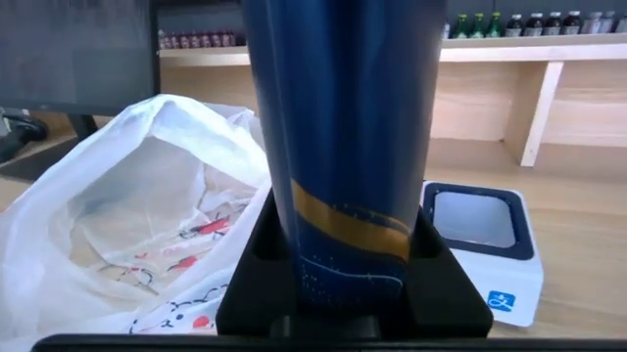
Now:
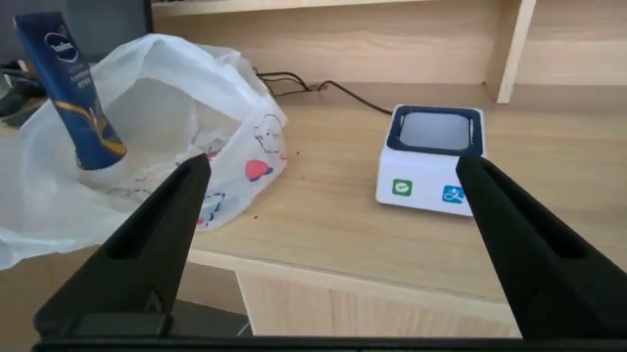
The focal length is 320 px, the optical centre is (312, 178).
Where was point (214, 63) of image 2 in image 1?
[225, 125]
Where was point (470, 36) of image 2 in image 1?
[488, 94]
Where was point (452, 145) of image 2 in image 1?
[495, 240]
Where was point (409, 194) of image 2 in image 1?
hidden
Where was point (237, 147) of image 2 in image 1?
[249, 224]
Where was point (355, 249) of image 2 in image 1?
out of view
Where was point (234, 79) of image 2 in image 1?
[246, 144]
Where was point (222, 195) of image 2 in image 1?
hidden
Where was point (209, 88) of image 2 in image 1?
[219, 152]
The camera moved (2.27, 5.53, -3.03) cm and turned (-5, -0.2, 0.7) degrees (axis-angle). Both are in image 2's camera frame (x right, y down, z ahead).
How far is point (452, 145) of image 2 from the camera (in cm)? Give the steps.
Same point in image 1: (495, 240)
Lens distortion: small
Corrected for the turn = (495, 240) rotated by (5, 0.2, -0.7) degrees = (495, 209)
Parallax in y = 209 - 145 = 64 px
Pixels from centre = 209 - 178 = 31 px
Depth = (focal length * move down - pixels from centre * move ahead) / parallax = (320 * 5.53 - 31 * (-3.03)) / 64 = (1769.6 - (-93.93)) / 64 = 1863.53 / 64 = 29.1 cm
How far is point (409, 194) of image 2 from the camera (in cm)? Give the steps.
Same point in image 1: hidden, so can't triangulate
Estimated depth ≈ 29.3 cm
